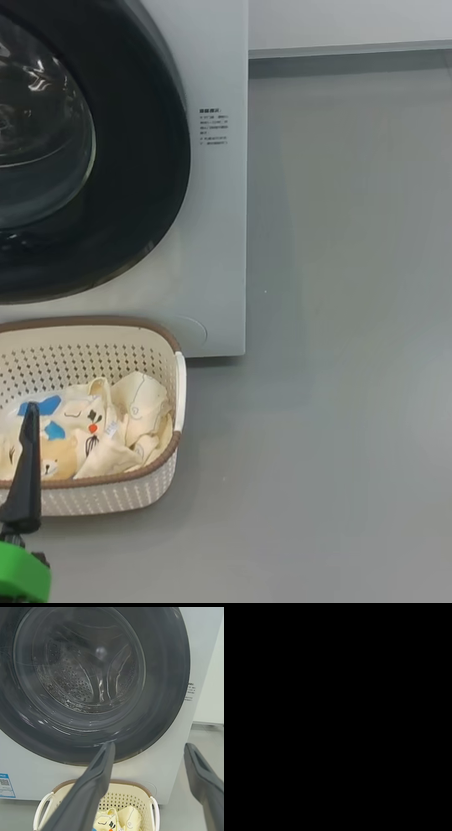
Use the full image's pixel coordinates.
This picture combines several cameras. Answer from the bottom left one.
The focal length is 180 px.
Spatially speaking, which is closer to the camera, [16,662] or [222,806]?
[222,806]

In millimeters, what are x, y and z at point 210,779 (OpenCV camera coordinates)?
(42, 26, 72)

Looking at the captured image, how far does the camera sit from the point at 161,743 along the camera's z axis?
0.51 m

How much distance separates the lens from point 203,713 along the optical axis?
1.17m

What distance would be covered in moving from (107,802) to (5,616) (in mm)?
552

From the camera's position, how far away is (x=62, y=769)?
0.57 metres

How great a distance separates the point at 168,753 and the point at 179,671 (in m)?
0.26

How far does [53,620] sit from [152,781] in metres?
0.51

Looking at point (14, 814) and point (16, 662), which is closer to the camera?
point (16, 662)

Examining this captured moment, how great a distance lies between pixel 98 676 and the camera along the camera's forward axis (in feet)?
1.57

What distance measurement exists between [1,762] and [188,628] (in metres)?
0.61

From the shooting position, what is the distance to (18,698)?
1.553ft

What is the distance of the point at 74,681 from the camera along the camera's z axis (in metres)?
0.49

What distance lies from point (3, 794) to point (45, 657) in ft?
1.51

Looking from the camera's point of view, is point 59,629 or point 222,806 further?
point 59,629

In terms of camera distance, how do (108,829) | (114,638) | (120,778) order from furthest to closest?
(120,778), (108,829), (114,638)

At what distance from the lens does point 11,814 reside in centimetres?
62.5

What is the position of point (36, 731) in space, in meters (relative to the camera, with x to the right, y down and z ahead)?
(-0.184, 0.032, 0.489)

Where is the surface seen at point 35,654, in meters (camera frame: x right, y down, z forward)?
(-0.172, -0.148, 0.455)

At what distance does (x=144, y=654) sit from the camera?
39.5 centimetres

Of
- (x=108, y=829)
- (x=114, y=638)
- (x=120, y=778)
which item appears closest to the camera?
(x=114, y=638)

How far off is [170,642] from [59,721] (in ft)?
1.11

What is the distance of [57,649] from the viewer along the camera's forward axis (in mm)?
455
